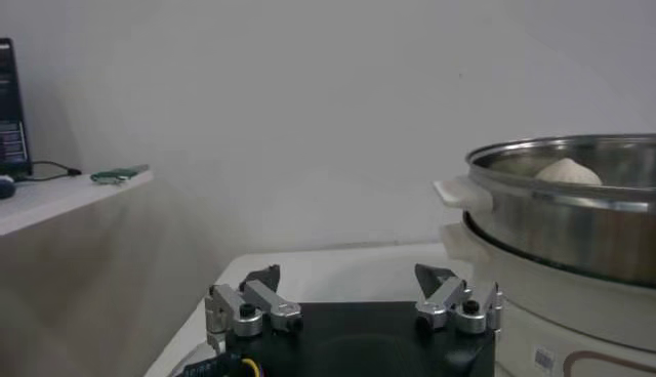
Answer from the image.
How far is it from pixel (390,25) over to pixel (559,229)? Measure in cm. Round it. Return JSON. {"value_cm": 48}
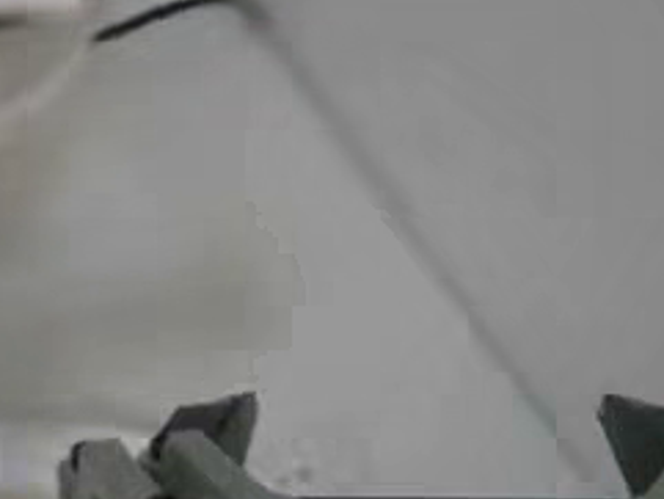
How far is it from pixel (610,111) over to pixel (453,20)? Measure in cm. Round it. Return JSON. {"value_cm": 12}
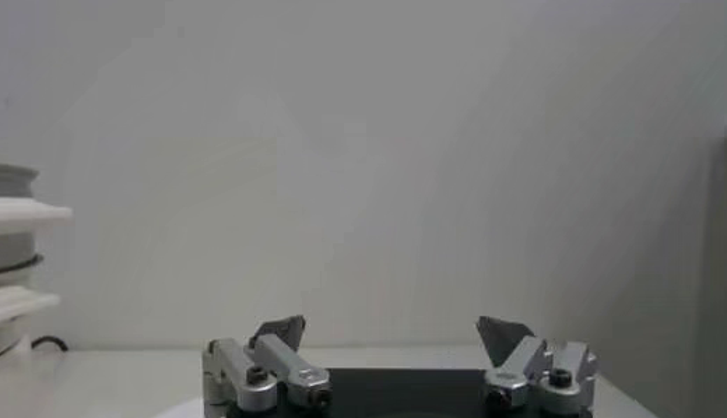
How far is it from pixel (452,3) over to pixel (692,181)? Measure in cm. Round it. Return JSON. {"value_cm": 40}
